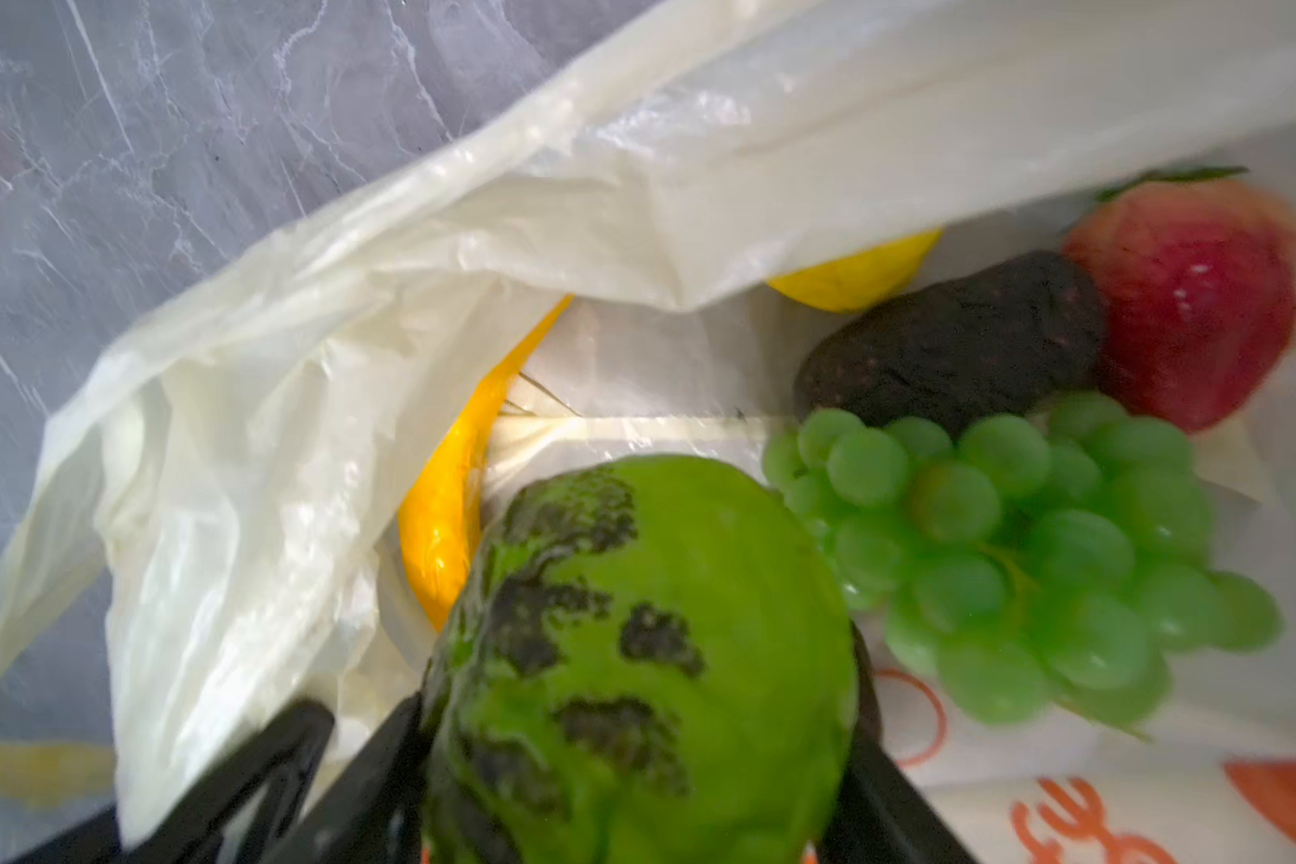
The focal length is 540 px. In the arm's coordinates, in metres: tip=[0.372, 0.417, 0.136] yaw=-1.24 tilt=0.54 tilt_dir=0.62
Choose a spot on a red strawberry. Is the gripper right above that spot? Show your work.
Red strawberry: pixel (1188, 252)
Going straight down, the gripper lands at: (654, 574)
Error right in the picture ≈ 0.143 m
Error up in the picture ≈ 0.095 m
Picture right, in the arm's axes = (cos(yaw), sin(yaw)) = (cos(-1.24), sin(-1.24)) = (0.325, -0.946)
Picture up, in the arm's axes = (-sin(yaw), cos(yaw)) = (0.946, 0.325)
Move = error right × picture right + error up × picture up = 0.143 × (0.325, -0.946) + 0.095 × (0.946, 0.325) = (0.136, -0.104) m
Target = tip + move = (0.372, 0.417) + (0.136, -0.104) = (0.508, 0.313) m
Distance to move = √(0.136² + (-0.104)²) = 0.171 m
Lined up (within 0.02 m)? 0.171 ≥ 0.02, so no
